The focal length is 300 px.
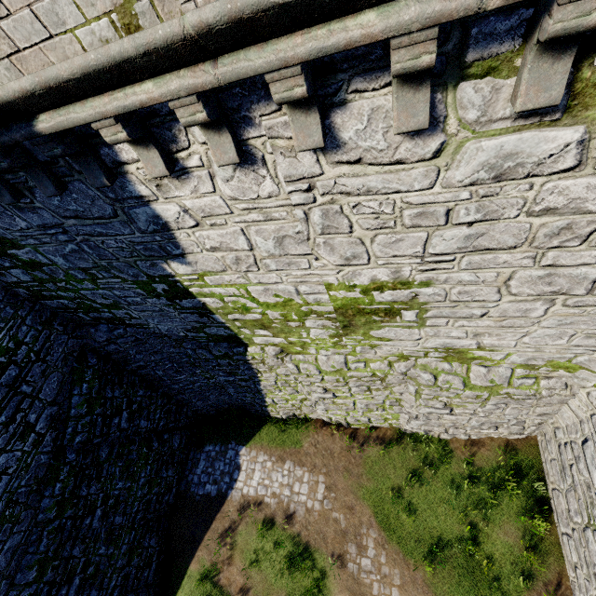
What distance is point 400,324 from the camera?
263 inches

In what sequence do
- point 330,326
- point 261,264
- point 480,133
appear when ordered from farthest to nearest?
point 330,326, point 261,264, point 480,133

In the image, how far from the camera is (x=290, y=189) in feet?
12.8

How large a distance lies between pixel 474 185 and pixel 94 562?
15.2 meters

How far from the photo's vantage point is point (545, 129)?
2834 mm

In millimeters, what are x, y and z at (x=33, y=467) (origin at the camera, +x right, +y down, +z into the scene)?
(-8050, 5136, 9055)

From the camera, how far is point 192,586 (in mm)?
11375

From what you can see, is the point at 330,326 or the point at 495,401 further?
the point at 495,401

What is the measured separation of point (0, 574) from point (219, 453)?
703 cm

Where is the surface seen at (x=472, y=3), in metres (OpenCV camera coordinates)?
(1.10, -1.86, 1.88)

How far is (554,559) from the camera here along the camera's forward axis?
906 cm

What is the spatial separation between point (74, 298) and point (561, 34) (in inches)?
411

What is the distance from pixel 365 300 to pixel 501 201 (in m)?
2.94

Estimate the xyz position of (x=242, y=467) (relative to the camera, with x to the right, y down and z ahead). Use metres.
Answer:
(-2.40, 7.31, 12.89)

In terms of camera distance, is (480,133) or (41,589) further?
(41,589)

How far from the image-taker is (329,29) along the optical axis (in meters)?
2.13

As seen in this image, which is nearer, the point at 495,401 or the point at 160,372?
the point at 495,401

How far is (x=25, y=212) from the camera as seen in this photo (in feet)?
17.3

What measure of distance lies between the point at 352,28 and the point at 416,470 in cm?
1286

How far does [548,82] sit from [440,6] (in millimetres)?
1194

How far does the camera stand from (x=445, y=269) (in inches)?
190

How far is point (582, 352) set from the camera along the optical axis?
6.50 metres

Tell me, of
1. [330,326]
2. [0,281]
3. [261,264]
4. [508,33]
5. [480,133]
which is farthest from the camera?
[0,281]
